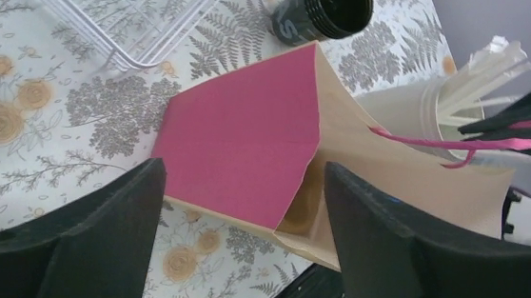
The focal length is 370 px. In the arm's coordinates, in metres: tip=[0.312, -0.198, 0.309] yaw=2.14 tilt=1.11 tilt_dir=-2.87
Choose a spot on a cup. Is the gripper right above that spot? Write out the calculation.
Cup: pixel (331, 5)
Spot straight below the gripper: (107, 175)
Gap right in the image ≈ 0.237 m
Gap up in the image ≈ 0.213 m
Image right, in the arm's axes = (cos(yaw), sin(yaw)) = (cos(2.14), sin(2.14)) = (-0.539, 0.842)
Image up, in the arm's axes = (-sin(yaw), cos(yaw)) = (-0.842, -0.539)
Move = gap right · image right + gap up · image up = 0.237 · (-0.539, 0.842) + 0.213 · (-0.842, -0.539) = (-0.307, 0.085) m
Goal = tip + move = (0.312, -0.198) + (-0.307, 0.085) = (0.005, -0.113) m
Distance to move = √((-0.307)² + 0.085²) = 0.319 m
Lined up (within 0.02 m)? 0.319 ≥ 0.02, so no
